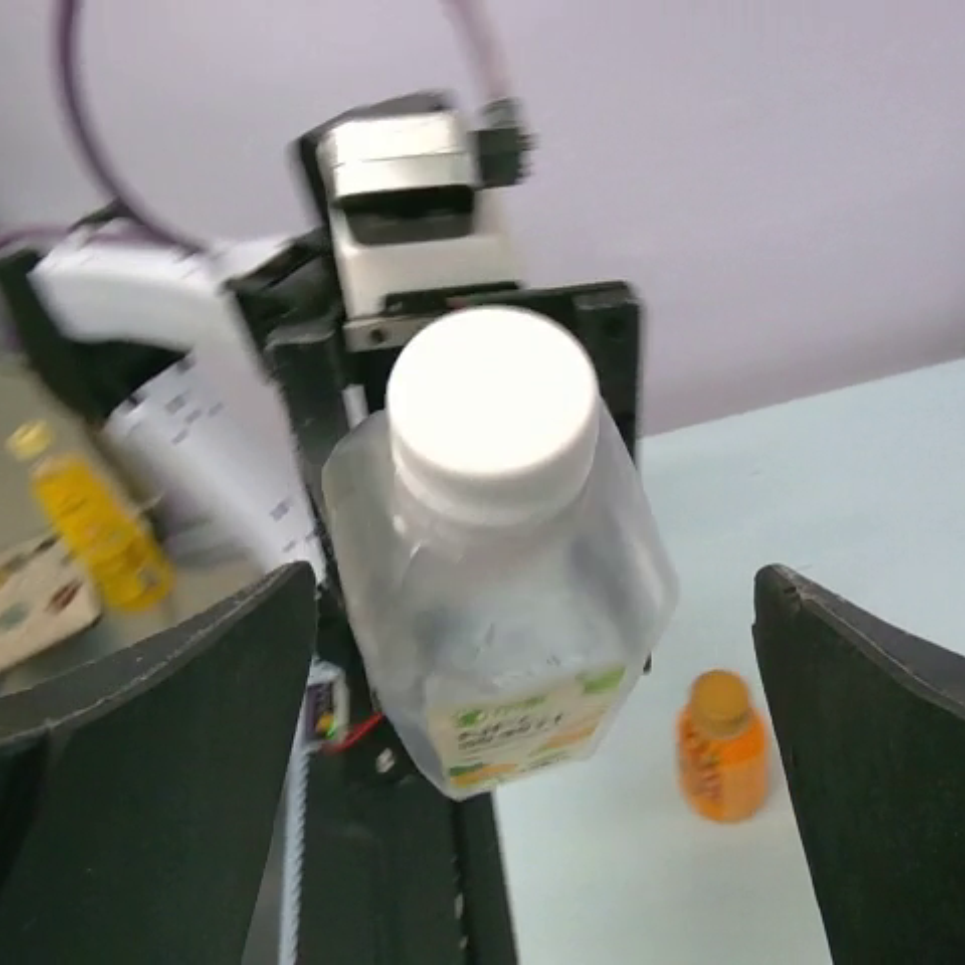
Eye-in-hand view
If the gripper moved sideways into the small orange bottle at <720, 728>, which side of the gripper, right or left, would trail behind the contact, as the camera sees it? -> left
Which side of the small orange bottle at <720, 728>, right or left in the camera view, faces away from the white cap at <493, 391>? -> right
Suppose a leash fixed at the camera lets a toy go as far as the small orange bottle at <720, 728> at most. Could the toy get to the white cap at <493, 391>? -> yes
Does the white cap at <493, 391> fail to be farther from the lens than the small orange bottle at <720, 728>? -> yes
